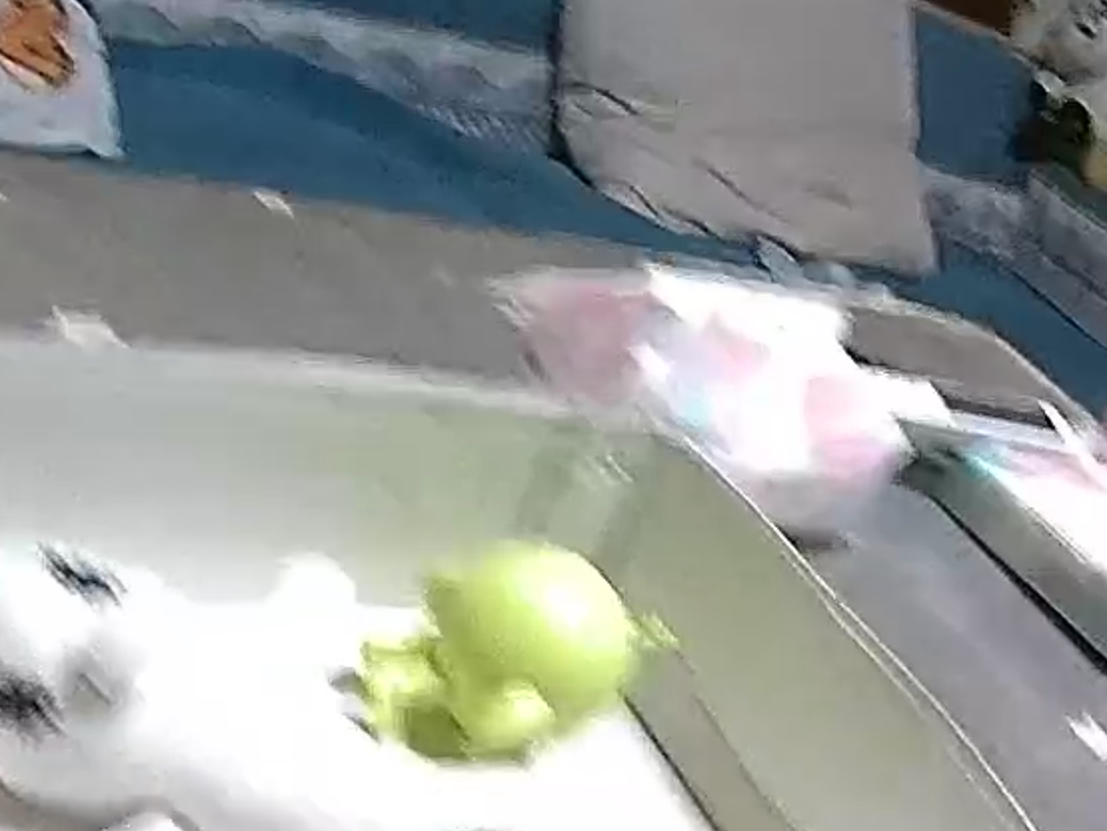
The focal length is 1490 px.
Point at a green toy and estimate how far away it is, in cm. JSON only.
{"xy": [528, 644], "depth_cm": 34.4}
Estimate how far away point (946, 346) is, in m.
0.802
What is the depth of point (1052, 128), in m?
2.318
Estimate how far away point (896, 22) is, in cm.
207.7
